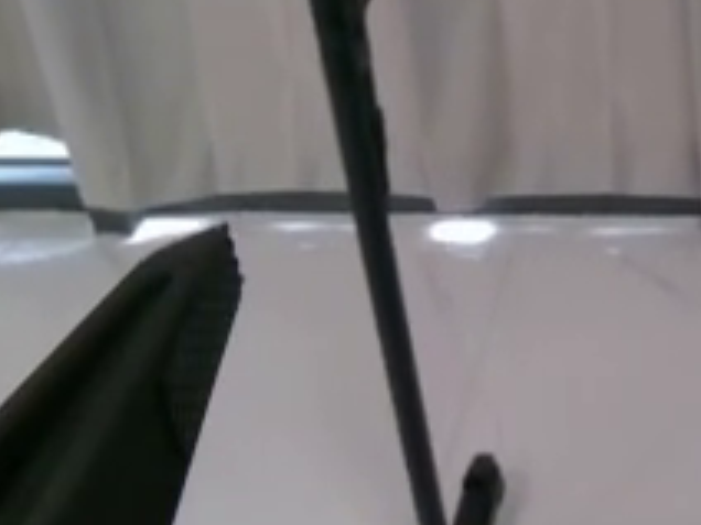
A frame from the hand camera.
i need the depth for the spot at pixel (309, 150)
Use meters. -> Approximately 1.71 m
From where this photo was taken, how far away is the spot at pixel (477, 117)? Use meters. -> Approximately 1.59 m
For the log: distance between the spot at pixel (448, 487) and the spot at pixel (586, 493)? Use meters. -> Approximately 0.15 m
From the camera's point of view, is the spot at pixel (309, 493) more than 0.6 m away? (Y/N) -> Y
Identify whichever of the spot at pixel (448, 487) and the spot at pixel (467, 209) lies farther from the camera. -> The spot at pixel (467, 209)
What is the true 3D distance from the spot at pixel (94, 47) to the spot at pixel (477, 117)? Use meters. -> Approximately 0.57 m
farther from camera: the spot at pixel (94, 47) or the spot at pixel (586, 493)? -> The spot at pixel (94, 47)
